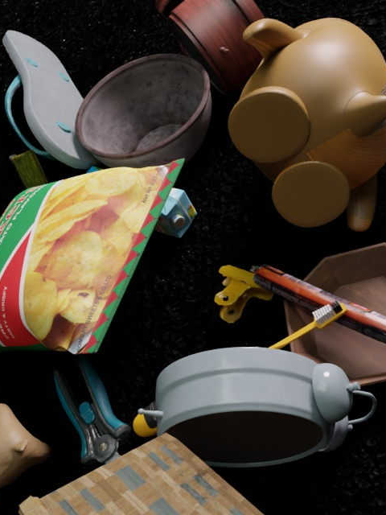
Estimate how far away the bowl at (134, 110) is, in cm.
76.2
